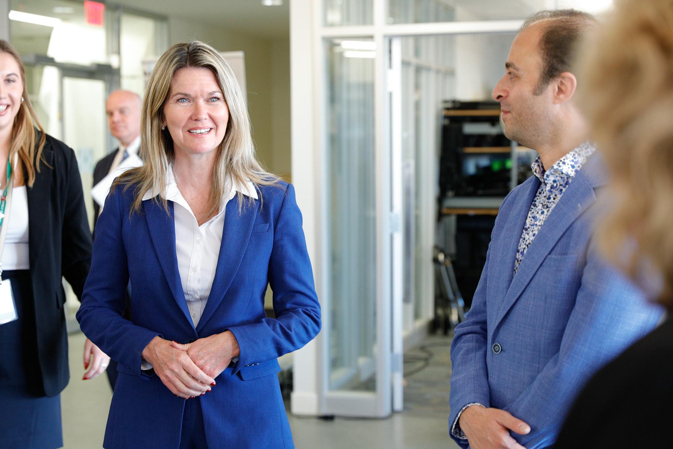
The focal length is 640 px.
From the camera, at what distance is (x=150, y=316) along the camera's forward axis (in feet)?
5.33

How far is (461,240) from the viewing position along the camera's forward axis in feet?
24.5

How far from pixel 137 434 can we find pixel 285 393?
3355 millimetres

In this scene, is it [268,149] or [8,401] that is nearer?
[8,401]

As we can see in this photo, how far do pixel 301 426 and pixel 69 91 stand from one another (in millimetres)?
5307

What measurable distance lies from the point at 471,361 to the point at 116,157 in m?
3.08

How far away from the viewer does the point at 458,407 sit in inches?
57.4

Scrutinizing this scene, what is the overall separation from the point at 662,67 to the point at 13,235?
214cm

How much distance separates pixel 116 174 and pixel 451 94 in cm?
540

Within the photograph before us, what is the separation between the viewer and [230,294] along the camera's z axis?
1620mm

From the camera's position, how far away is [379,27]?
4.16 m

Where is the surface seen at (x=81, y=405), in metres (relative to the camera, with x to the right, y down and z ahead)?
(-1.98, 1.40, 4.99)

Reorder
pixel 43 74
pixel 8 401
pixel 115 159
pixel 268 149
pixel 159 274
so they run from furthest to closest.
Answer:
1. pixel 268 149
2. pixel 43 74
3. pixel 115 159
4. pixel 8 401
5. pixel 159 274

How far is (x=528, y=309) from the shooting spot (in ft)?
4.40

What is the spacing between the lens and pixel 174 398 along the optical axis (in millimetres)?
1586

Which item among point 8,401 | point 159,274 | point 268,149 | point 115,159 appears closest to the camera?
point 159,274

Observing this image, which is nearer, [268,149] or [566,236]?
[566,236]

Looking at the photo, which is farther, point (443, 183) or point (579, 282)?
point (443, 183)

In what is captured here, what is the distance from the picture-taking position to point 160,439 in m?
1.55

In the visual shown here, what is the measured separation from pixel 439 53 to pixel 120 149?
4.49 metres

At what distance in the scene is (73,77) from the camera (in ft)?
25.1

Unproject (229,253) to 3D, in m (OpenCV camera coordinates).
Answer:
(-0.27, 0.07, 1.62)

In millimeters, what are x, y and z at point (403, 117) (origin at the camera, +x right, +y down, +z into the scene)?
(708, -1120, 6762)
